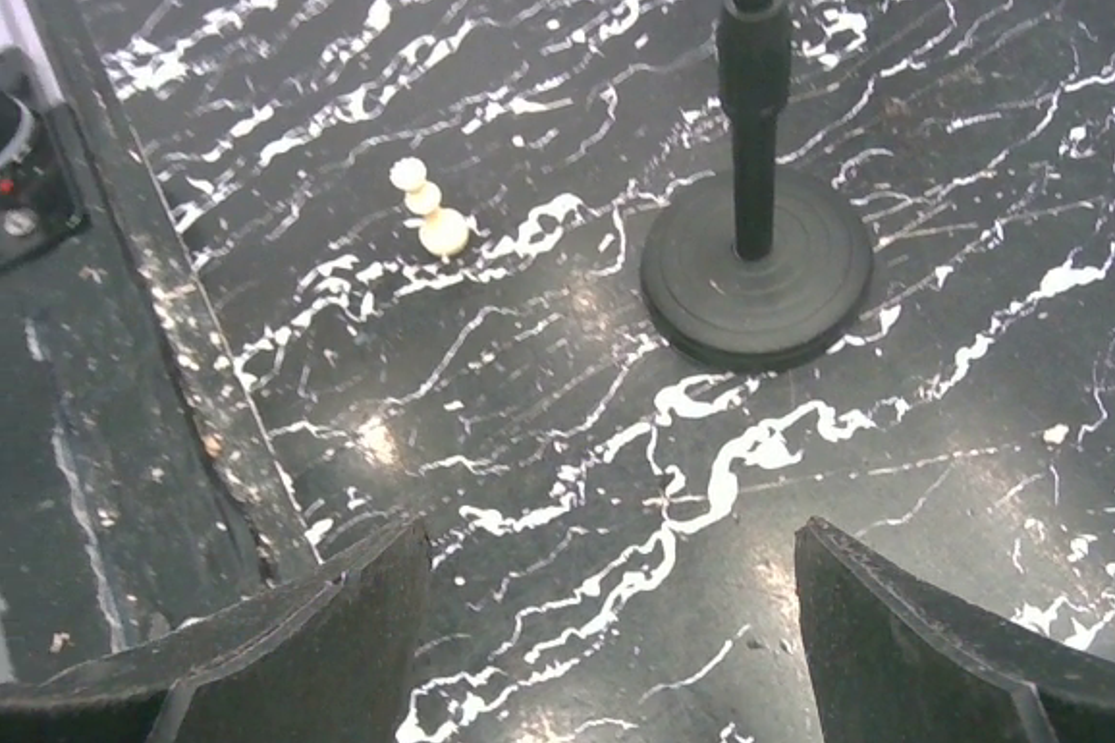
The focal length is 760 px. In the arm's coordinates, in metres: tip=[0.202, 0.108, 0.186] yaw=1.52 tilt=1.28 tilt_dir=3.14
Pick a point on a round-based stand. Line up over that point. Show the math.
Round-based stand: pixel (741, 315)
Where the gripper would land: (678, 657)
Gap right in the image ~ 0.035 m
Gap up in the image ~ 0.147 m
Image right, in the arm's axes = (cos(yaw), sin(yaw)) = (cos(1.52), sin(1.52)) = (0.051, 0.999)
Image up, in the arm's axes = (-sin(yaw), cos(yaw)) = (-0.999, 0.051)
Move = gap right * image right + gap up * image up = 0.035 * (0.051, 0.999) + 0.147 * (-0.999, 0.051) = (-0.145, 0.042) m
Target = tip + move = (0.202, 0.108) + (-0.145, 0.042) = (0.057, 0.150) m
Length of the move = sqrt((-0.145)**2 + 0.042**2) = 0.151 m
Lined up before moving (within 0.02 m)? 0.151 >= 0.02, so no
